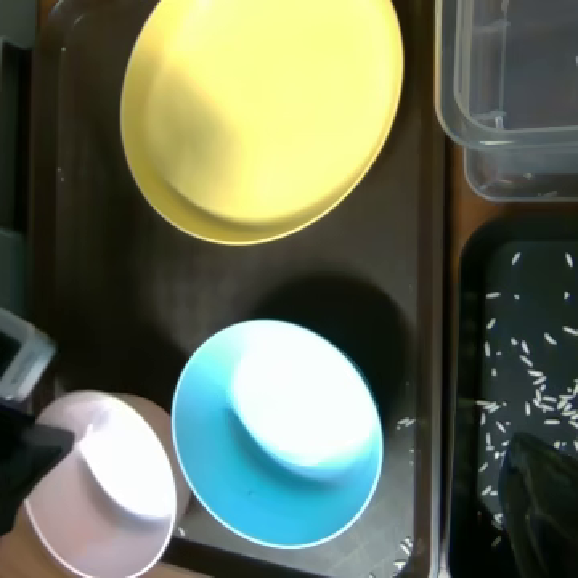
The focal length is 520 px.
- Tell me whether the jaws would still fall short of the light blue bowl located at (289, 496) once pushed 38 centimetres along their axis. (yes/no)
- no
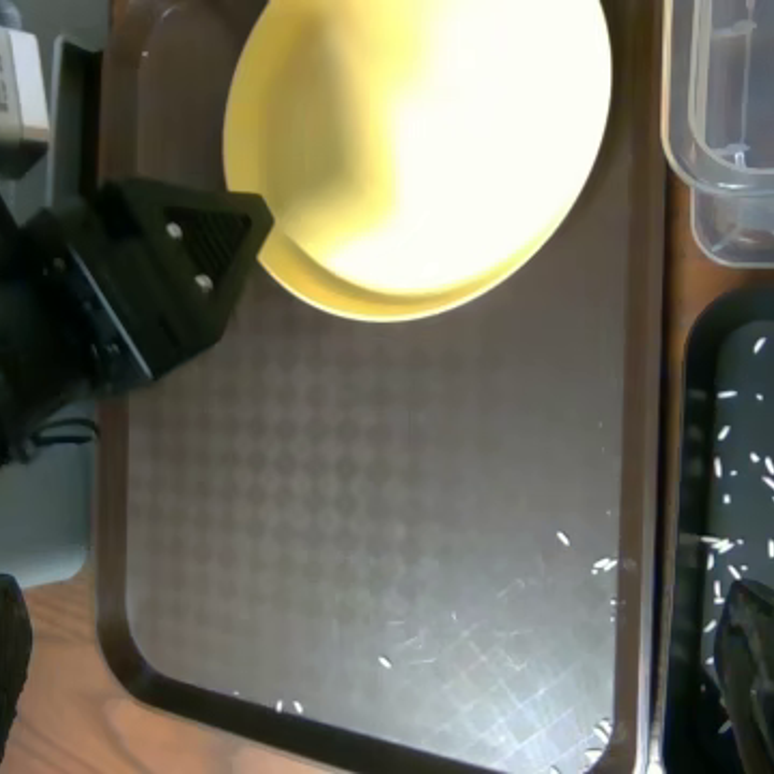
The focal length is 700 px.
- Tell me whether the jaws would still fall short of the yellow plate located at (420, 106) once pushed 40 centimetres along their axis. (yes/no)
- no
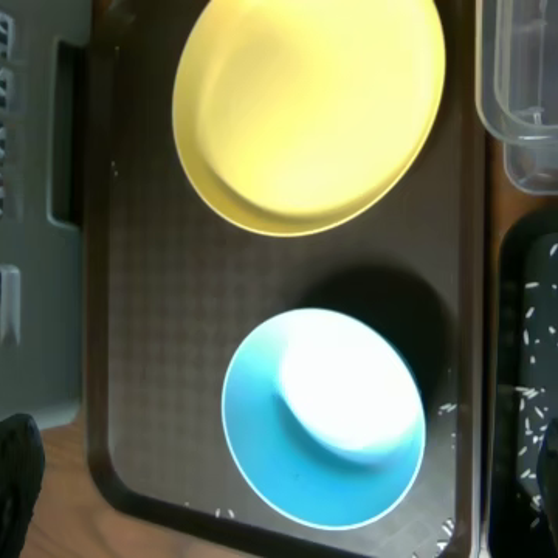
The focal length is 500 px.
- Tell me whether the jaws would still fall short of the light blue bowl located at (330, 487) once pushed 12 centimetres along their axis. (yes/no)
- yes
